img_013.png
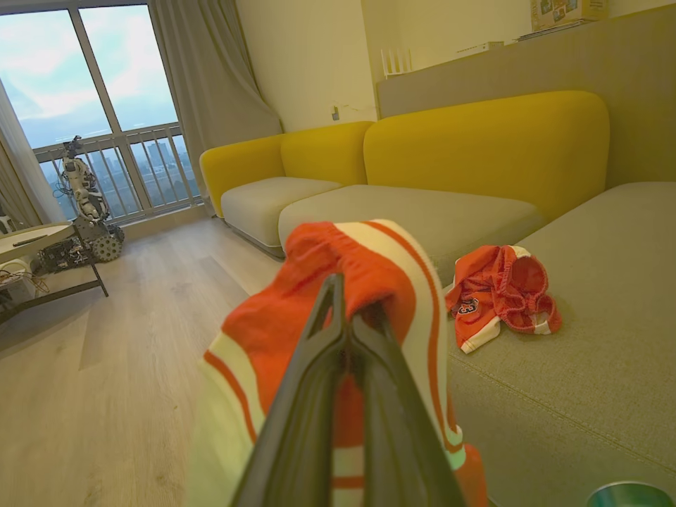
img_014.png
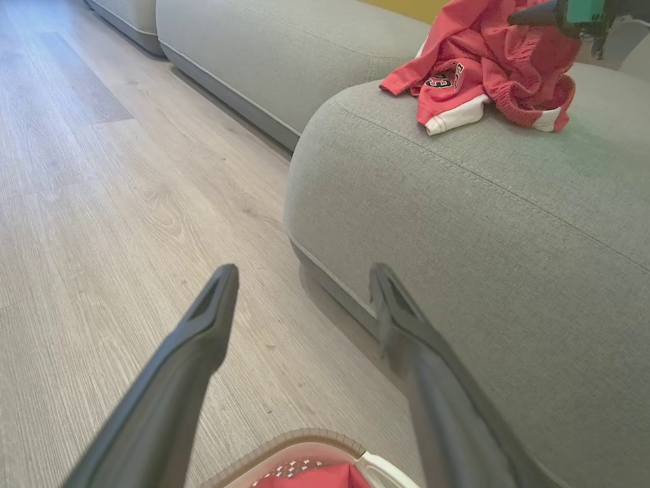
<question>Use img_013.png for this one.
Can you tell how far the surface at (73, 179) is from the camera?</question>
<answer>about 8.9 feet</answer>
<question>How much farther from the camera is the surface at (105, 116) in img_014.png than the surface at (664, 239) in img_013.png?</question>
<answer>1.0 feet</answer>
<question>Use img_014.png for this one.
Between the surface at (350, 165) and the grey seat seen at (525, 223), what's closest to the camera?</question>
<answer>the grey seat seen at (525, 223)</answer>
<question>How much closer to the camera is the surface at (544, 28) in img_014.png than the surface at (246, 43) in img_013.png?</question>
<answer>10.3 feet</answer>
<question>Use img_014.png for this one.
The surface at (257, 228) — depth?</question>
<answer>about 2.4 feet</answer>
